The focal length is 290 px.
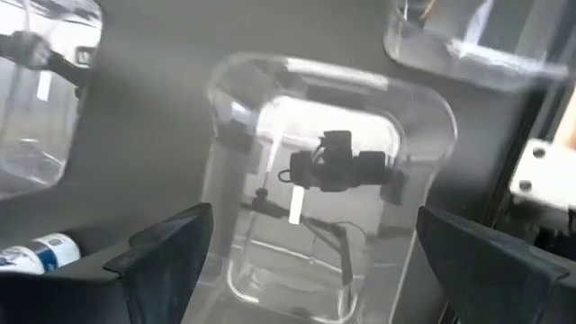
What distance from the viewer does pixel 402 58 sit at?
0.953ft

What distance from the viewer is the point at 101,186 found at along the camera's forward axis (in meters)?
0.35

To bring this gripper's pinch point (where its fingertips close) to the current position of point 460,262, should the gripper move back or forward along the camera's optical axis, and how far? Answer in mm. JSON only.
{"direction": "back", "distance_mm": 26}

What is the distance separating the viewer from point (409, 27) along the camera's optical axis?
288 millimetres

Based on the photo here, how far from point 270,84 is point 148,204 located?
201 mm

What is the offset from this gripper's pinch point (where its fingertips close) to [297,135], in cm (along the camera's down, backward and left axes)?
(-4.8, -20.2, 0.1)

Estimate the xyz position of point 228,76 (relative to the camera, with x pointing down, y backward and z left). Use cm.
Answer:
(-9.5, -31.6, 6.6)

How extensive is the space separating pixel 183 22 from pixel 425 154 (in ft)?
0.97

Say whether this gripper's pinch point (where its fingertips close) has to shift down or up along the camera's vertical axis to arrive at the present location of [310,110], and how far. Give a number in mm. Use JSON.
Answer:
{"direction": "up", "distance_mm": 75}

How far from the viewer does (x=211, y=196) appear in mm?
330

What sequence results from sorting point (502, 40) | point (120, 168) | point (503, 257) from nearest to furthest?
point (503, 257)
point (502, 40)
point (120, 168)

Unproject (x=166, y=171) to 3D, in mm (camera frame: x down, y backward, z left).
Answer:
(10, -335, 141)

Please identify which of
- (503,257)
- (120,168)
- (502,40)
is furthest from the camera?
(120,168)

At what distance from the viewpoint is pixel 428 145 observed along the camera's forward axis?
299mm

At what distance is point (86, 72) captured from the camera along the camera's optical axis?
1.118 feet

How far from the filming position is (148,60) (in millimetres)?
328

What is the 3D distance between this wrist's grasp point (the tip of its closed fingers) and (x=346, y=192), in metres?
0.21

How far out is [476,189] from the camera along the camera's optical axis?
0.961 ft

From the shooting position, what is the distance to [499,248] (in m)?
0.07

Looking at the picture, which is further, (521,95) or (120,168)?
(120,168)

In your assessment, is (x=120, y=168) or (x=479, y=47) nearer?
(x=479, y=47)

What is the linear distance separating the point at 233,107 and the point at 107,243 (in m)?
0.23

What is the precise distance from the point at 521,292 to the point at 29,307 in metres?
0.09

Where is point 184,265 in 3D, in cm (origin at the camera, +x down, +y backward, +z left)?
(3.0, -8.4, 3.0)

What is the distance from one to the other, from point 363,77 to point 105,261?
0.29 meters

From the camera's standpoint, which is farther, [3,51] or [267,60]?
[3,51]

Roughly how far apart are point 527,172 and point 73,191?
1.623ft
